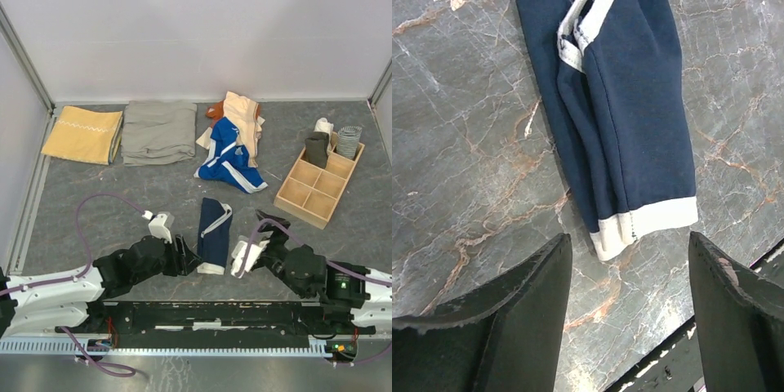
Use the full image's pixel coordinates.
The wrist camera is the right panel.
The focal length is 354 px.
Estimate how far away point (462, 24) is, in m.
0.150
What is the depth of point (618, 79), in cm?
17.2
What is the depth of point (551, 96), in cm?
16.9
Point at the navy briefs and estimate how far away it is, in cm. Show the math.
Position in the image: (633, 122)
Edges: (551, 133), (682, 96)
Size in pixels = sqrt((682 - 551)^2 + (133 - 96)^2) = 136 px
Actual size: about 7.5 cm
Depth = focal length * actual size / size in pixels = 354 * 7.5 / 136 = 19.5 cm
